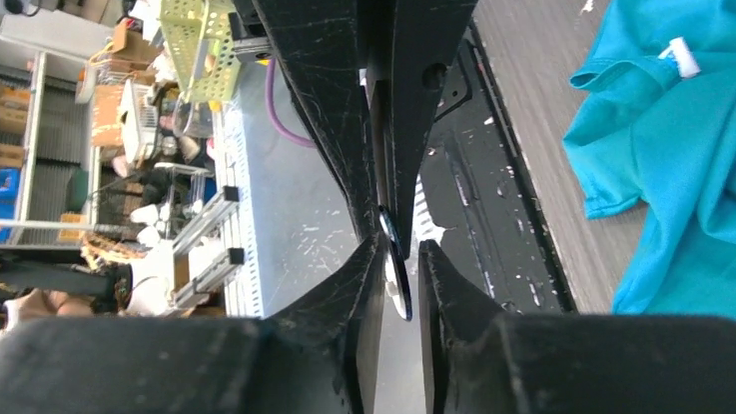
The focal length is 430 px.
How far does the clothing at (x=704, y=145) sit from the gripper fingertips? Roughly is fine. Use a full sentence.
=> The separation between the fingertips and the clothing at (x=704, y=145) measures 199 mm.
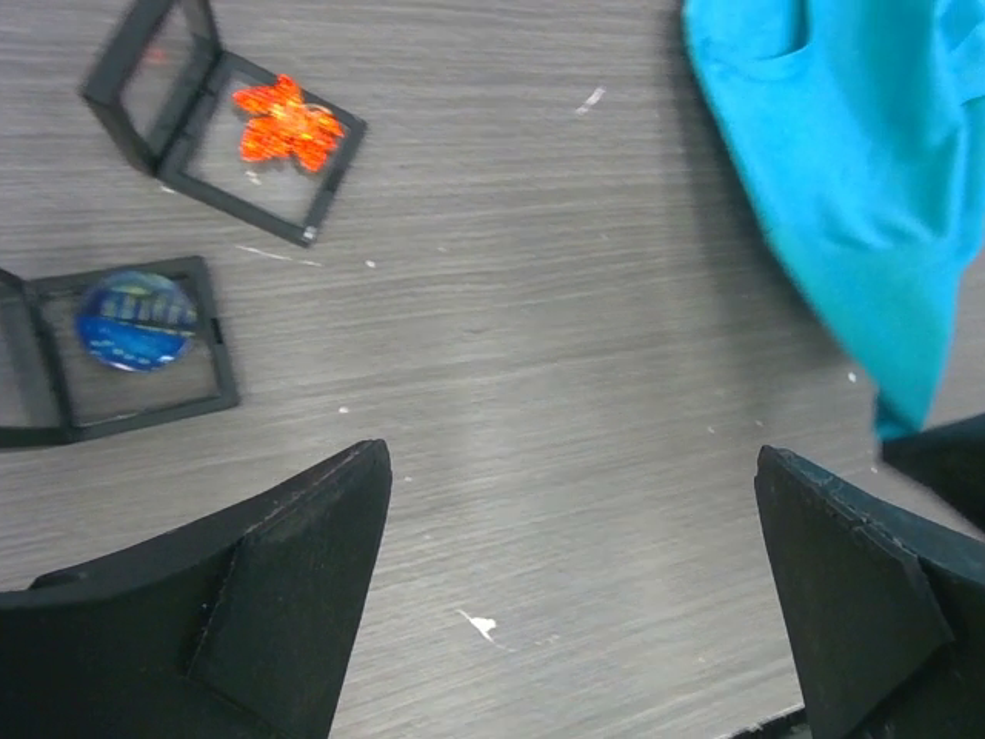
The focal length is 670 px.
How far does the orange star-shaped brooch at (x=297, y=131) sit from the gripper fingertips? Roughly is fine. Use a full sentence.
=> The separation between the fingertips and the orange star-shaped brooch at (x=297, y=131) measures 240 mm.
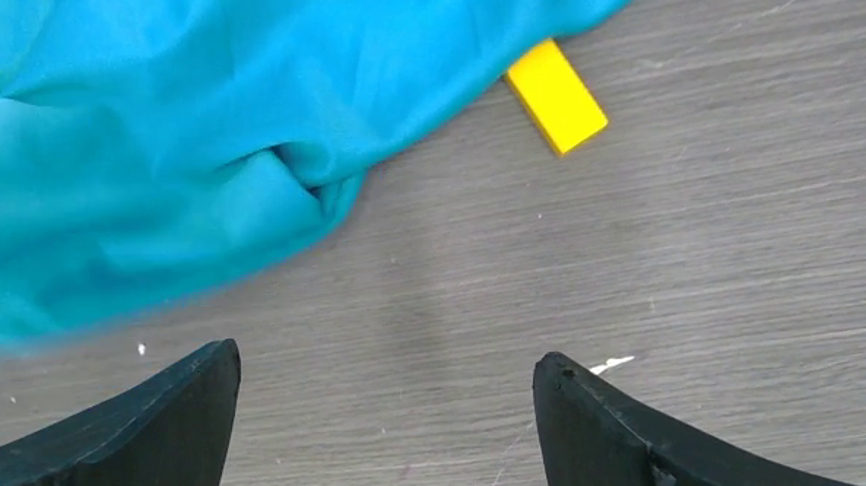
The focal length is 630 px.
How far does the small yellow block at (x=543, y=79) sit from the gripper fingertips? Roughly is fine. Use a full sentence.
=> The separation between the fingertips and the small yellow block at (x=543, y=79) measures 197 mm.
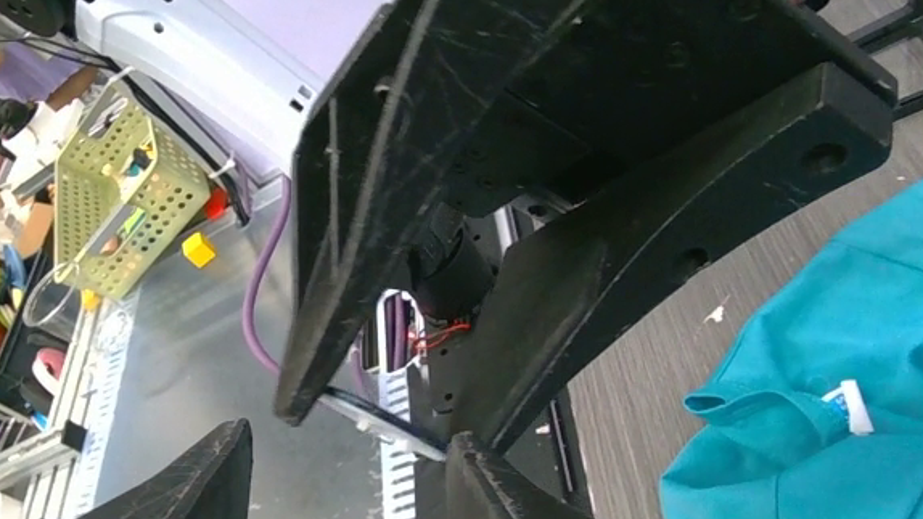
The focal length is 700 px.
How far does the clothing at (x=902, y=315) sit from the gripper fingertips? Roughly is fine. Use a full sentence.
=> The separation between the fingertips and the clothing at (x=902, y=315) measures 364 mm.
